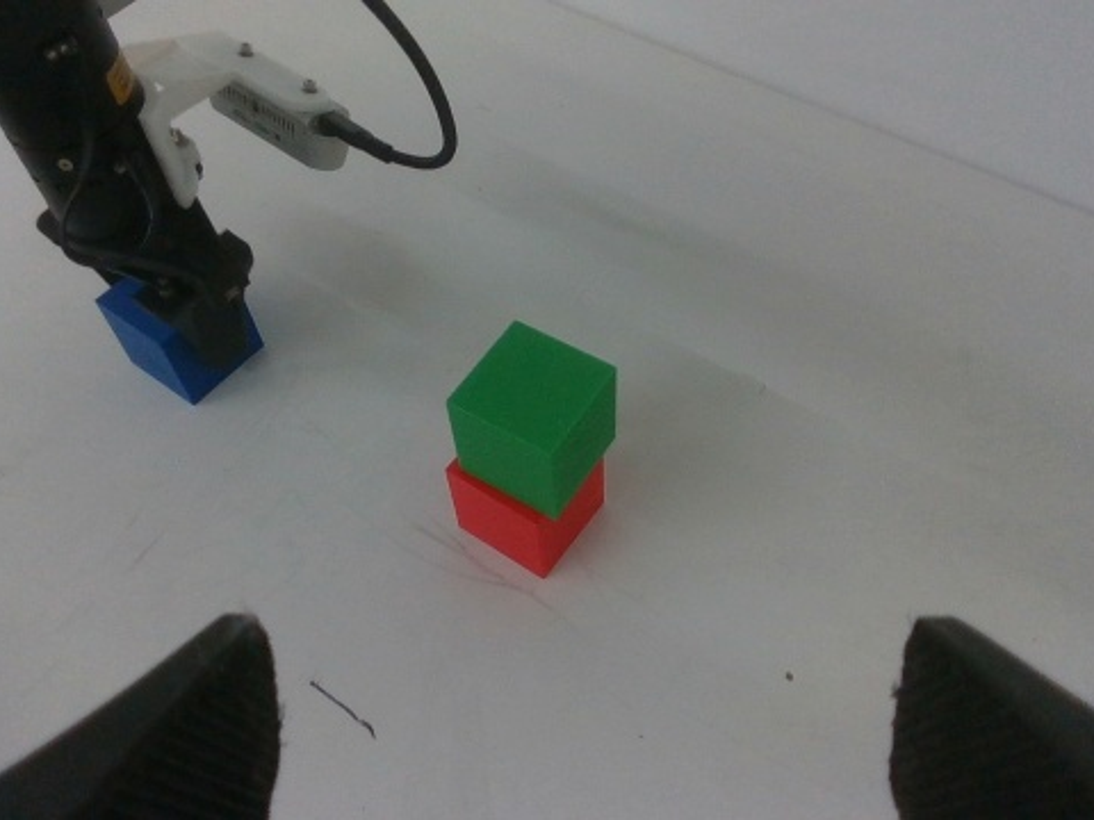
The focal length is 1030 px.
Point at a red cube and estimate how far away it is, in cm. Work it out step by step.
Location: (523, 513)
Edge pixels: (456, 517), (590, 519)
Size in the image = √((590 - 456)² + (519 - 517)²) = 134 px
Real size ≈ 6.3 cm
Distance = focal length × real size / size in the image = 1030 × 6.3 / 134 = 48.4 cm
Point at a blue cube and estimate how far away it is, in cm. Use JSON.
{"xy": [167, 345], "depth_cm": 51.1}
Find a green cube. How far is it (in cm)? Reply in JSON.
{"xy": [532, 408], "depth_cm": 40.5}
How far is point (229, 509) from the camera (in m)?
0.507
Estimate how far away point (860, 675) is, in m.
0.444
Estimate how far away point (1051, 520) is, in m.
0.484
